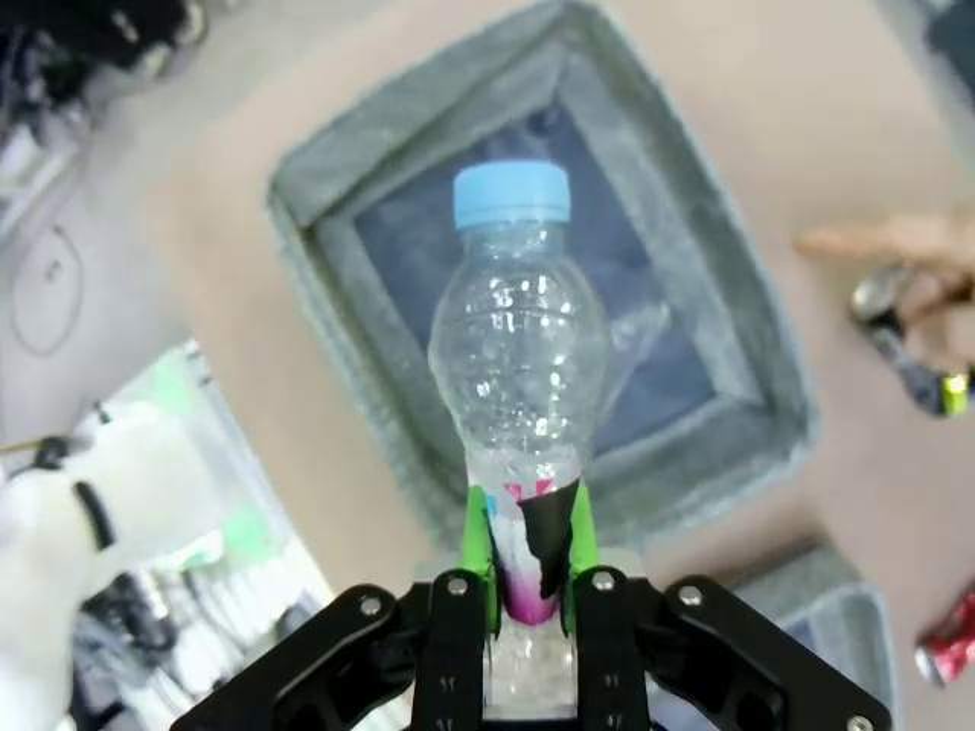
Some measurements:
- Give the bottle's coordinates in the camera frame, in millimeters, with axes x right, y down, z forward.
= (8, -9, 129)
